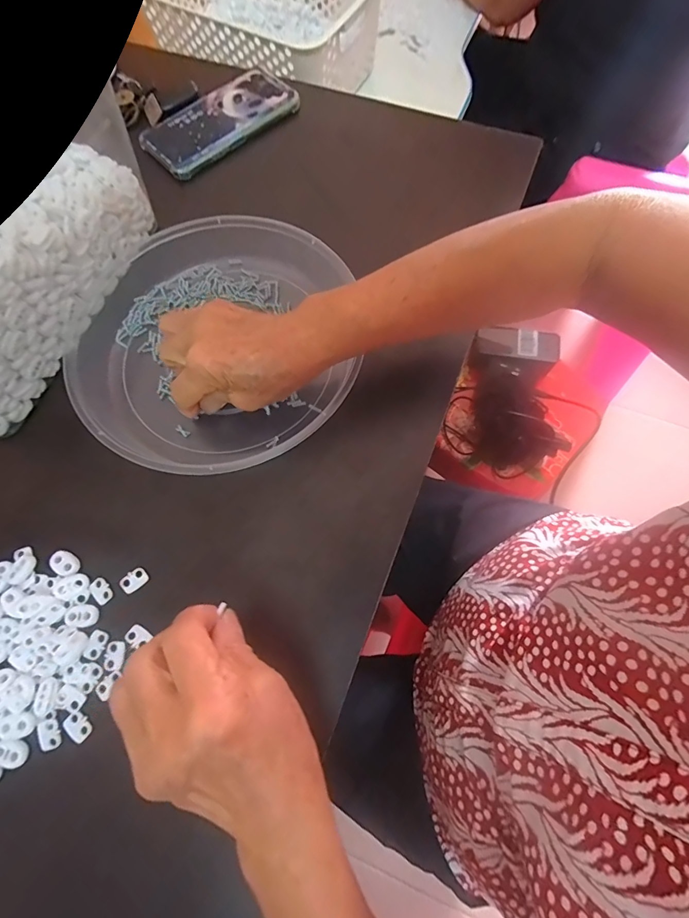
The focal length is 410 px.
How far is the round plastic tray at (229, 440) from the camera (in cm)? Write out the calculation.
Edge pixels: (63, 360), (362, 360)
Real size across the view ≈ 25.2 cm
Size in pixels = 362 - 63 = 299 px
Depth = focal length × real size / size in pixels = 410 × 25.2 / 299 = 34.6 cm
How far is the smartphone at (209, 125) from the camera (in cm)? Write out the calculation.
Edge pixels: (157, 161), (283, 80)
Real size across the view ≈ 16.3 cm
Size in pixels = √((283 - 157)² + (161 - 80)²) = 150 px
Depth = focal length × real size / size in pixels = 410 × 16.3 / 150 = 44.6 cm
